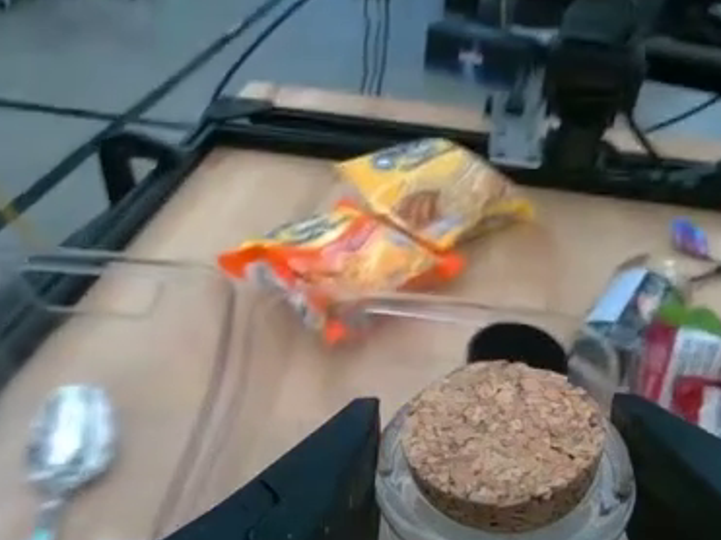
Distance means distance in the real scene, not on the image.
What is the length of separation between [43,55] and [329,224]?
3.266 metres

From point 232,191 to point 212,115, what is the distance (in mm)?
124

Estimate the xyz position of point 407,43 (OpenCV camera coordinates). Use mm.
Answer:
(258, -1197, 3398)

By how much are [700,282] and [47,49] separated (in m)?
3.489

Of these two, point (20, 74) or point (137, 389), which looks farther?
point (20, 74)

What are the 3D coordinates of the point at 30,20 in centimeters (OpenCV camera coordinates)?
(-172.9, -131.4, 360.8)

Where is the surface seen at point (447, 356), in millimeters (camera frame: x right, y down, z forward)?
(60, 59, 424)

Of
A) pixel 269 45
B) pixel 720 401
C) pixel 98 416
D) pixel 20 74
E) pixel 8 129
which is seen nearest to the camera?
pixel 720 401

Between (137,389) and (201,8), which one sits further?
(201,8)

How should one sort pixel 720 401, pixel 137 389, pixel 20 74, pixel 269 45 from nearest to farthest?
pixel 720 401, pixel 137 389, pixel 20 74, pixel 269 45

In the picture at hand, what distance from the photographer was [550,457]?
7.9 centimetres

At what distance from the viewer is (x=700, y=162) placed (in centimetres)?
64.3

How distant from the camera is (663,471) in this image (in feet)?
0.256

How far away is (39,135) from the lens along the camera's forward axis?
2.584m

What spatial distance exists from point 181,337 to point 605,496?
0.388 m

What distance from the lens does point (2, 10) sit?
369.2 centimetres

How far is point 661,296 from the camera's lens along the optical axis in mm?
389

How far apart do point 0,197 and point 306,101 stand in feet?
5.953

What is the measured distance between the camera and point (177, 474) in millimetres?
347

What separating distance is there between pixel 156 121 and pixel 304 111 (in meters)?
2.176

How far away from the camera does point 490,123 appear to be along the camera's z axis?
2.346ft

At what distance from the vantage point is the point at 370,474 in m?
0.087

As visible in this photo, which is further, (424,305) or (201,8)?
(201,8)
